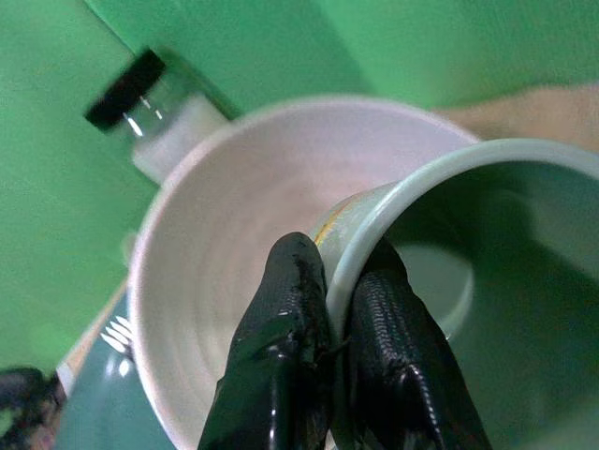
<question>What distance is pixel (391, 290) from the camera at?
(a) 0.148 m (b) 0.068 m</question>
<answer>(b) 0.068 m</answer>
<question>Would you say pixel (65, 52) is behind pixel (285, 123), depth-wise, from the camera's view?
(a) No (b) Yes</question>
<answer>(b) Yes</answer>
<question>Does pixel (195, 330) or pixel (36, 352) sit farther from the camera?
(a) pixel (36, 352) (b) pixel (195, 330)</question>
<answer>(a) pixel (36, 352)</answer>
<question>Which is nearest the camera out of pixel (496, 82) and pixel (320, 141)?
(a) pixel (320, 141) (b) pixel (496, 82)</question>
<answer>(a) pixel (320, 141)</answer>
